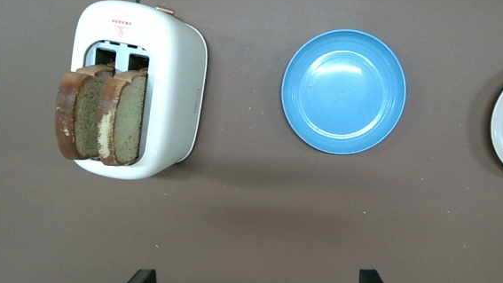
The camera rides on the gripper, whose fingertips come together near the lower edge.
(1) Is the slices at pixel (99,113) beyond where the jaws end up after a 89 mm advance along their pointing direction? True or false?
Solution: true
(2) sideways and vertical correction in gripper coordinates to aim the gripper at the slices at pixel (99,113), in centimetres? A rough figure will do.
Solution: 18 cm to the left; 8 cm up
